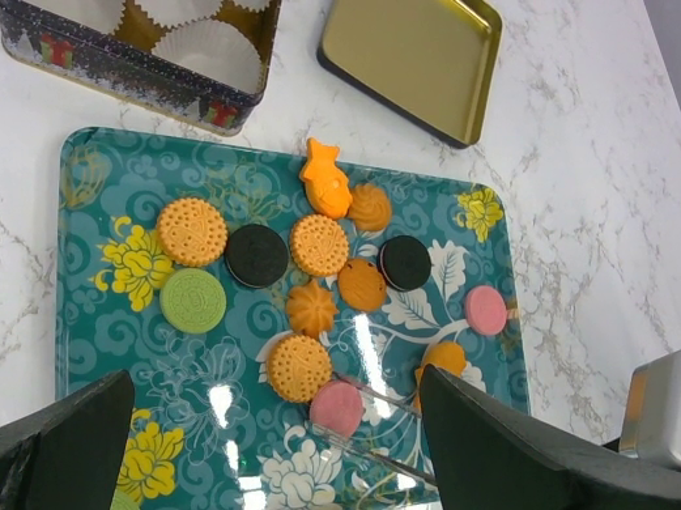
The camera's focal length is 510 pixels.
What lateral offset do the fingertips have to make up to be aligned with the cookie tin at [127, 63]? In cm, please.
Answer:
Left: 9.4 cm.
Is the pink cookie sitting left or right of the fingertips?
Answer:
Right.
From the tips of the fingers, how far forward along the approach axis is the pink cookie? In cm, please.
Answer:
10.1 cm.
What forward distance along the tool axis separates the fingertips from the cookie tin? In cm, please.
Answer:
24.9 cm.
